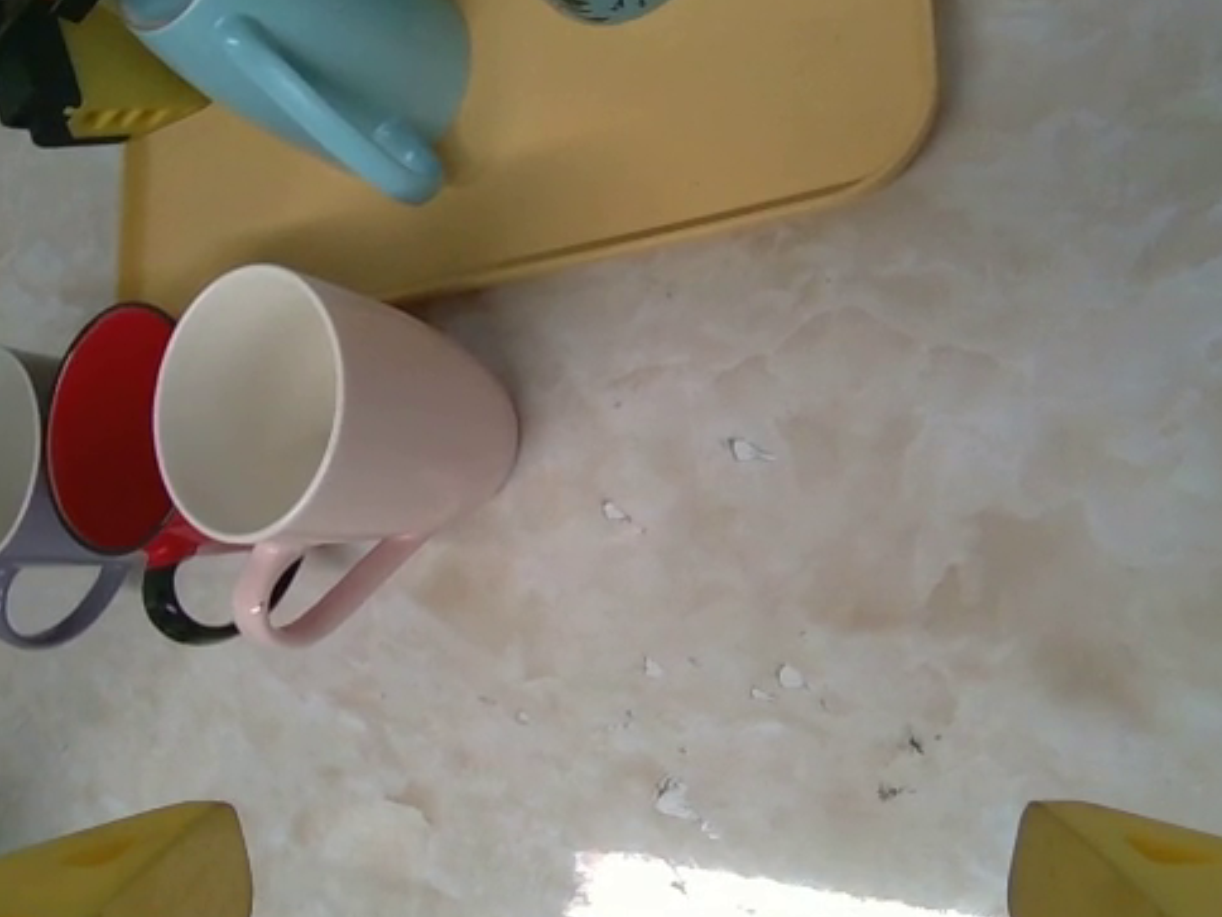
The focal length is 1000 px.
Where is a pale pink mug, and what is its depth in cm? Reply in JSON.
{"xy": [339, 370], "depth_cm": 26.9}
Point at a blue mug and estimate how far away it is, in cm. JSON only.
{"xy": [339, 54], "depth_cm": 33.7}
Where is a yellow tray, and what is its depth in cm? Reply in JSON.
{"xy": [778, 87], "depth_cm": 32.1}
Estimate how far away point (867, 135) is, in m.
0.305
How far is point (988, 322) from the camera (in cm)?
28.6
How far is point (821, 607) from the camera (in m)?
0.304
